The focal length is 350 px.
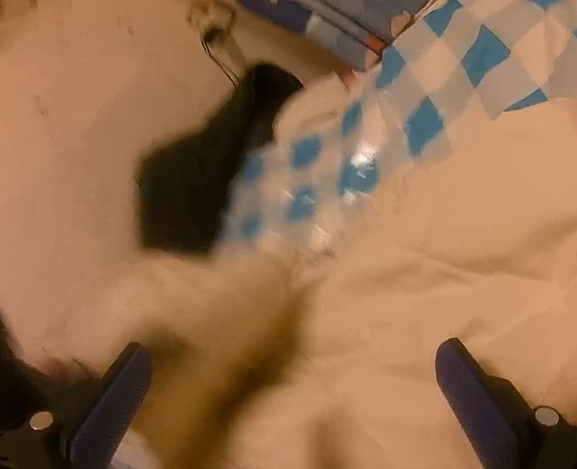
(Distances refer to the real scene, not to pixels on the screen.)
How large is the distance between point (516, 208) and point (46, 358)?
2.934 ft

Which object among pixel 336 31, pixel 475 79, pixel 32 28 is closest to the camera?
pixel 475 79

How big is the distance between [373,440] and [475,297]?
3.63 inches

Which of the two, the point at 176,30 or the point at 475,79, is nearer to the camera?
the point at 475,79

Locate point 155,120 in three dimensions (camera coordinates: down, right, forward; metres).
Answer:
(-0.357, -0.414, 1.008)

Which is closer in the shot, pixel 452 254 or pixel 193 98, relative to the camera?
pixel 452 254

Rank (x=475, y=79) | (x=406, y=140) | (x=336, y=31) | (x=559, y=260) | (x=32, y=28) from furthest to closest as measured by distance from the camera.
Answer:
(x=32, y=28) → (x=336, y=31) → (x=406, y=140) → (x=475, y=79) → (x=559, y=260)

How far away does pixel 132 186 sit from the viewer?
0.912 m

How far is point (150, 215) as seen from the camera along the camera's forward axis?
0.806 metres

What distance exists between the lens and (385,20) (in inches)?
24.63

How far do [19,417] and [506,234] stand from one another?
327 millimetres

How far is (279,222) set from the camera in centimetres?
53.5

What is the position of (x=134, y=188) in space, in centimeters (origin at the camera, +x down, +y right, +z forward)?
(-13.1, -43.0, 91.2)

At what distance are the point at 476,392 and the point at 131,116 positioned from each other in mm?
1125

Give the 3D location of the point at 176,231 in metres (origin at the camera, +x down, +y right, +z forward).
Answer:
(-0.008, -0.250, 0.762)

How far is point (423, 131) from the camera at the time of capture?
1.180 ft

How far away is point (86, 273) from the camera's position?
2.569ft

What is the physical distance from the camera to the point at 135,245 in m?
0.860

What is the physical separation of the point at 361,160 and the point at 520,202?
293 mm

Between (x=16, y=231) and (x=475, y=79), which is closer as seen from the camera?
(x=475, y=79)

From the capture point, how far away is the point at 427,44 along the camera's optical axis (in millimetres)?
362

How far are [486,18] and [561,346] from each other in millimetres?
339

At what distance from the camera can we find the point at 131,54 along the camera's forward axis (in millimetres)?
1043
